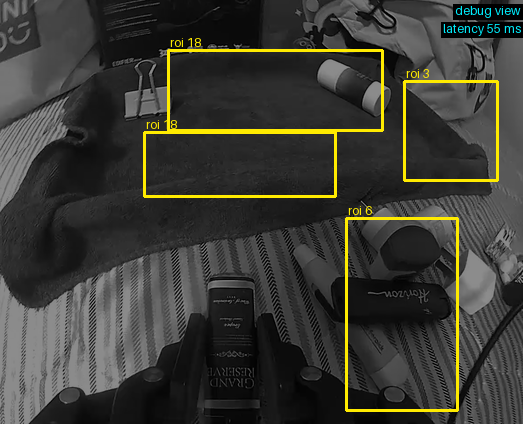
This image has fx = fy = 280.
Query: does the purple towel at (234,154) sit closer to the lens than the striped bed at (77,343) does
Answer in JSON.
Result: {"value": false}
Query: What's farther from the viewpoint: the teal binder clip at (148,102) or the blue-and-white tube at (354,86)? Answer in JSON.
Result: {"value": "blue-and-white tube"}
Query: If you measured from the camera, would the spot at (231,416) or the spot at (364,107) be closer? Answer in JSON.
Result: {"value": "spot at (231,416)"}
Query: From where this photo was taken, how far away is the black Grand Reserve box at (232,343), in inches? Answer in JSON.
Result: {"value_in": 4.1}
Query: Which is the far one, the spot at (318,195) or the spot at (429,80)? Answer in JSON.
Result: {"value": "spot at (429,80)"}
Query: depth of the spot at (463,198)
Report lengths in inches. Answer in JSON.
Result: {"value_in": 8.0}
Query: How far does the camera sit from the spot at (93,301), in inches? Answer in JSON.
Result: {"value_in": 4.7}
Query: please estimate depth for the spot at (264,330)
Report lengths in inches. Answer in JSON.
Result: {"value_in": 3.9}
